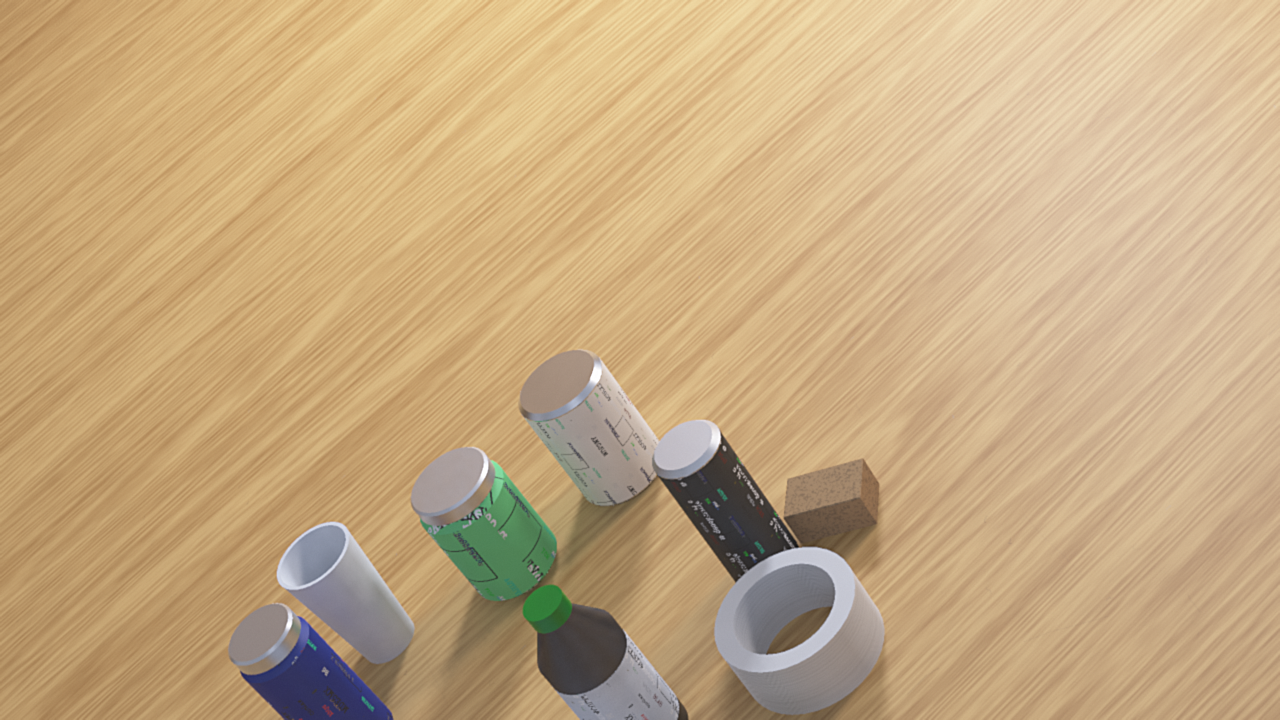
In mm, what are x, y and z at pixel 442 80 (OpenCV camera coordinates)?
(-221, -312, 2299)

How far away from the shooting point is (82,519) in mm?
2011

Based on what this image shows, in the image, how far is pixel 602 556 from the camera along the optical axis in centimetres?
158.4

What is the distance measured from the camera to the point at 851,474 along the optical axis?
1464mm

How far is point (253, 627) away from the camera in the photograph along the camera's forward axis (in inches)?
58.96

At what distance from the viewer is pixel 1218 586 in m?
1.273

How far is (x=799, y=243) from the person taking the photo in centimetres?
174.5

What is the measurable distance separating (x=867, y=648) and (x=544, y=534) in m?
0.330

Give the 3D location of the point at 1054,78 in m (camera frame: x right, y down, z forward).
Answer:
(0.349, -0.237, 1.731)

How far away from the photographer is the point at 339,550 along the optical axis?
1.615 metres

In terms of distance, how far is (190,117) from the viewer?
2575mm

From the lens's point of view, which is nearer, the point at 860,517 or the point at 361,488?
the point at 860,517

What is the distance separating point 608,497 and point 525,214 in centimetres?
47.5

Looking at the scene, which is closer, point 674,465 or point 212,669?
point 674,465

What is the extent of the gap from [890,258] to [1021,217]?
0.112 metres

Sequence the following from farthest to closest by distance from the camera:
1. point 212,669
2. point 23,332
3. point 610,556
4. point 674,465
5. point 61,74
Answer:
point 61,74 > point 23,332 > point 212,669 > point 610,556 > point 674,465

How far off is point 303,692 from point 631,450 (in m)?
0.310
